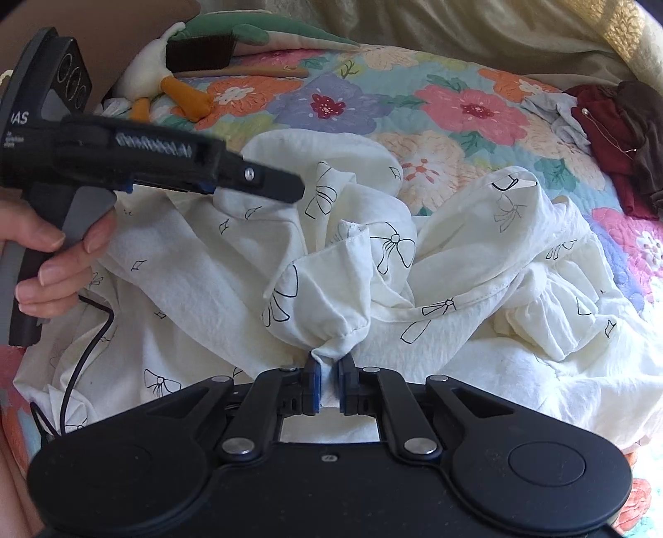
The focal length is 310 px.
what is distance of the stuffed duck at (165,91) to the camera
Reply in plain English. In this image, the depth of the stuffed duck at (165,91) is roughly 37.6 centimetres.
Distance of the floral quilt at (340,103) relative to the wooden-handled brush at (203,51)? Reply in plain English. A string stretched from the wooden-handled brush at (203,51) to the floral quilt at (340,103) would measure 30.7 centimetres.
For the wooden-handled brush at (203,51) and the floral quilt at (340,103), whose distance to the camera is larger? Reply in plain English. When the wooden-handled brush at (203,51) and the floral quilt at (340,103) are compared by camera distance, the farther is the wooden-handled brush.
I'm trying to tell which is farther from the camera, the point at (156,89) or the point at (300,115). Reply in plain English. Of the point at (156,89) and the point at (300,115), the one farther from the camera is the point at (156,89).
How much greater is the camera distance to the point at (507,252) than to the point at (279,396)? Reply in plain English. Relative to the point at (279,396), the point at (507,252) is further back by 5.0 centimetres.
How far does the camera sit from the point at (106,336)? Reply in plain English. The camera is separated from the point at (106,336) by 20.0 centimetres.
